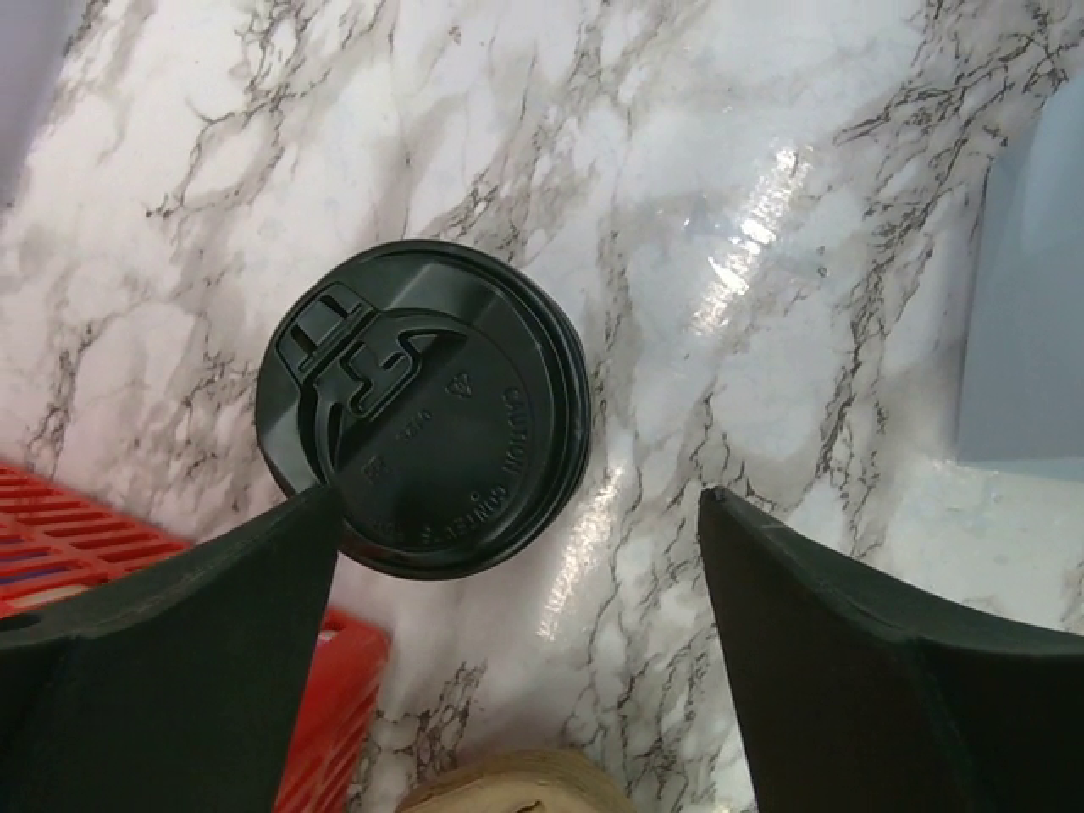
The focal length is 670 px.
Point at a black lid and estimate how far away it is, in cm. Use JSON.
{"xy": [424, 385], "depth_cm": 16.4}
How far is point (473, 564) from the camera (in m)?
0.168
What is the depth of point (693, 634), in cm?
27.0
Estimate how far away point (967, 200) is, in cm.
24.0
